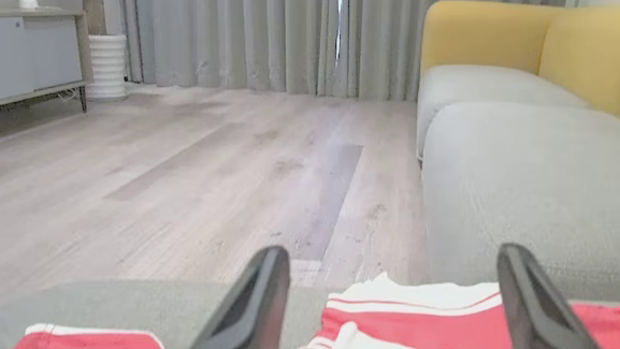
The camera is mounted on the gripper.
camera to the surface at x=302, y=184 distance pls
72.9in

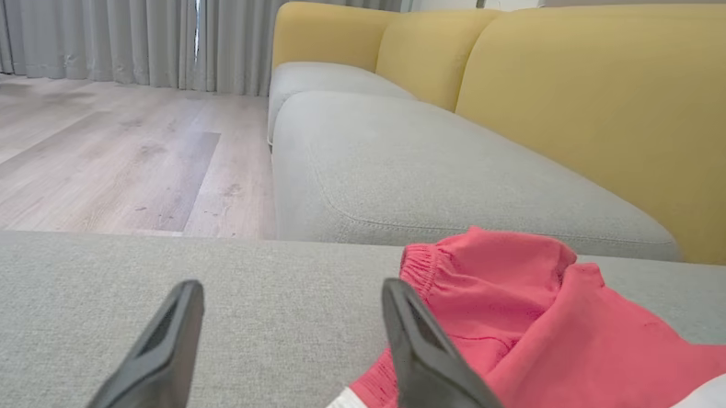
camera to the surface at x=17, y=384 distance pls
7.3in

